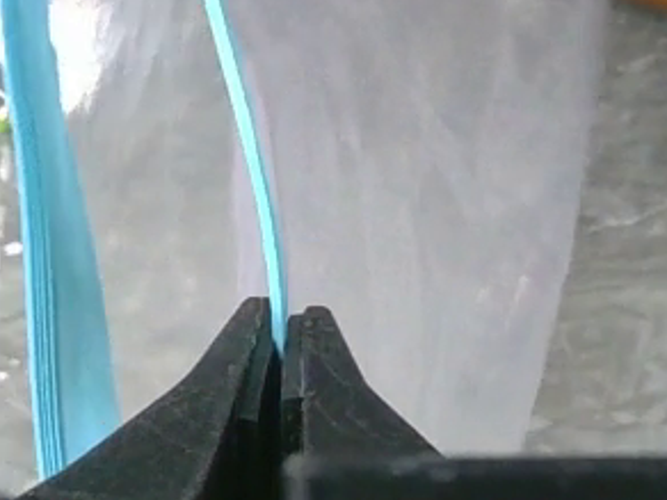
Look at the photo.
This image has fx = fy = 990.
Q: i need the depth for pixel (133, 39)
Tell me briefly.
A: Somewhere near 47.0 centimetres.
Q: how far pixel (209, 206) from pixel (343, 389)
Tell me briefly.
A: ~35.5 centimetres
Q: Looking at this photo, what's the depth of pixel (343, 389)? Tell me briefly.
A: 10.9 centimetres from the camera.
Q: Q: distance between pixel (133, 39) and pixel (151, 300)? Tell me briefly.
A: Roughly 12.5 centimetres in a straight line.
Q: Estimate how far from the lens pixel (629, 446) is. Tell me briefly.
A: About 44.2 centimetres.
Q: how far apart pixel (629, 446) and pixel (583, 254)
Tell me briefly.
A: I get 8.6 centimetres.
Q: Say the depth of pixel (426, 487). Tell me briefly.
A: The camera is 3.5 centimetres from pixel (426, 487).
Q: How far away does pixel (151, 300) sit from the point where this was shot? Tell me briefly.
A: 46.1 centimetres from the camera.
